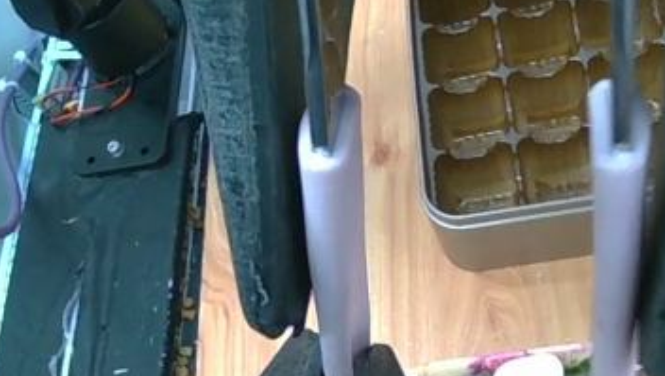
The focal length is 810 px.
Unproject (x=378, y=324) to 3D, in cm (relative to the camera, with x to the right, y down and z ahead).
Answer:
(2.6, 7.5, 44.1)

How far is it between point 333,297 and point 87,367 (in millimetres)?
419

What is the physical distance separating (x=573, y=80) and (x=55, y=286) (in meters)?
0.34

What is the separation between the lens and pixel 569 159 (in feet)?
1.39

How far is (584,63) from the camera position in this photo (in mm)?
432

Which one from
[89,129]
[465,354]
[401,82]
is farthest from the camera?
[89,129]

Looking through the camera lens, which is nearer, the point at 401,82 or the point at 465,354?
the point at 465,354

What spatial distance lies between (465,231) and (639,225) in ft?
1.03

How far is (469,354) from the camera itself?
1.370 ft

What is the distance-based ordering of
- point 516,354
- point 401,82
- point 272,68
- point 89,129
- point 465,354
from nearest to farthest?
point 272,68 < point 516,354 < point 465,354 < point 401,82 < point 89,129

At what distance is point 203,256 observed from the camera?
51.2cm

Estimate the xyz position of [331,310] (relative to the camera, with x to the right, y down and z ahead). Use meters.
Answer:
(0.000, 0.016, 0.106)

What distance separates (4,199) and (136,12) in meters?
0.16

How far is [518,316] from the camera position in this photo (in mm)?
419

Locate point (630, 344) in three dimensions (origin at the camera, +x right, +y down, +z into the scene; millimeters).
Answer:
(37, 19, 97)

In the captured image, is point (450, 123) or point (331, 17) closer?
point (331, 17)

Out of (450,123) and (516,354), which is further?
(450,123)

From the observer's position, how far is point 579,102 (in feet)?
1.42

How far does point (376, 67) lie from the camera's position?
53.1 cm

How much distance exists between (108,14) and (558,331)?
342 mm

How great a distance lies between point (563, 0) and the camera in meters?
0.46

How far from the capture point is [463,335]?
1.389ft

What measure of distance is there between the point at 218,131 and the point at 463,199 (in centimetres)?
34.5
